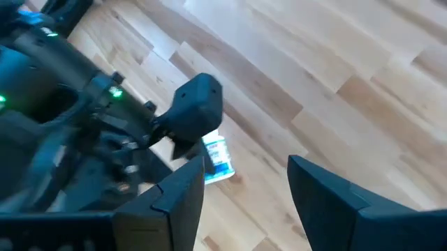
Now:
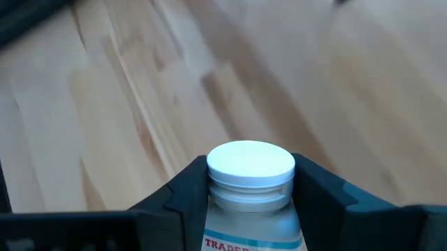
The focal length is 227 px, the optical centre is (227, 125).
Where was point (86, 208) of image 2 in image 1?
hidden
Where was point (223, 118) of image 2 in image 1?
hidden
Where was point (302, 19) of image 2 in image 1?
out of view
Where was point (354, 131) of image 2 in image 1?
[279, 55]
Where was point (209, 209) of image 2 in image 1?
moved
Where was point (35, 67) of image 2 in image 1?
hidden
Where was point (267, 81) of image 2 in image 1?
[213, 44]
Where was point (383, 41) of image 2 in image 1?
out of view
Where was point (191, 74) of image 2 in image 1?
[162, 59]
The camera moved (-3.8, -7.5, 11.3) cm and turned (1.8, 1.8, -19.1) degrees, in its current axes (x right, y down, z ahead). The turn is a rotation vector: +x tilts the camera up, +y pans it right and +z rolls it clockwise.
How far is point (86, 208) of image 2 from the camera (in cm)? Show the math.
Same point in image 1: hidden, so can't triangulate
Estimated depth ~ 28.8 cm
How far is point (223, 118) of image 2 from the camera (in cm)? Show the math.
Same point in image 1: hidden, so can't triangulate
Estimated depth ~ 27.4 cm
